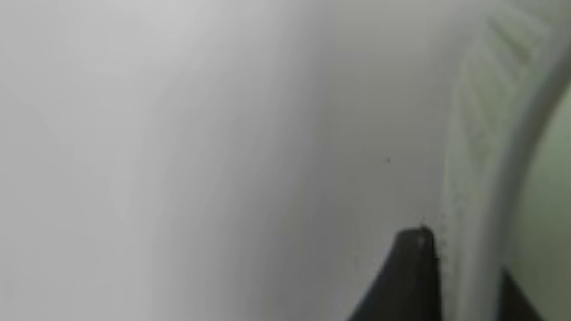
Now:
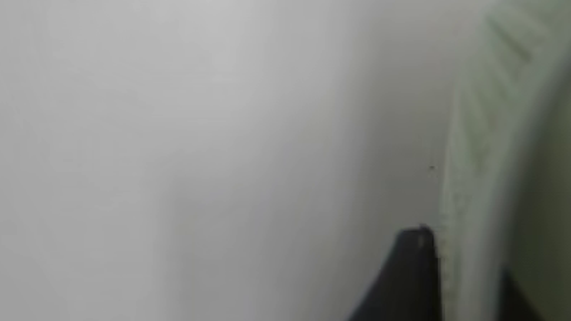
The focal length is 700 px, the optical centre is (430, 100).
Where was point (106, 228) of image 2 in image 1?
[138, 197]
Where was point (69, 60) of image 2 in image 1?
[114, 66]
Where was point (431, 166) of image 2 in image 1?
[394, 155]
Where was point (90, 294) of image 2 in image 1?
[122, 248]
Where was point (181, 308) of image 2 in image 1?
[194, 259]
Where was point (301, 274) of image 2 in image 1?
[289, 234]
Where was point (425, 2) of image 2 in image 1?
[396, 30]
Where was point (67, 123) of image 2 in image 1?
[110, 115]
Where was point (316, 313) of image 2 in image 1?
[300, 264]
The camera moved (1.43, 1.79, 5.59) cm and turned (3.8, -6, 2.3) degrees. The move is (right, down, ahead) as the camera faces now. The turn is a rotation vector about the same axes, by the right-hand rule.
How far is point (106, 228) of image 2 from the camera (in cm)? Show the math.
In image 1: (138, 197)
Lens distortion: small
Without the rotation = (138, 197) rotated by (-3.8, 6, -2.3) degrees = (223, 250)
Disparity in x = 223 - 106 = 117 px
Pixels from centre = 223 - 430 = -207 px
Depth = (focal length * move right - pixels from centre * move ahead) / disparity = (700 * 1.43 - (-207) * 5.59) / 117 = (1001 - (-1157.13)) / 117 = 2158.13 / 117 = 18.4 cm
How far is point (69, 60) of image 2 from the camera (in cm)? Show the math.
In image 1: (114, 66)
Lens distortion: small
Without the rotation = (114, 66) rotated by (-3.8, 6, -2.3) degrees = (199, 124)
Disparity in x = 199 - 69 = 130 px
Pixels from centre = 199 - 430 = -231 px
Depth = (focal length * move right - pixels from centre * move ahead) / disparity = (700 * 1.43 - (-231) * 5.59) / 130 = (1001 - (-1291.29)) / 130 = 2292.29 / 130 = 17.6 cm
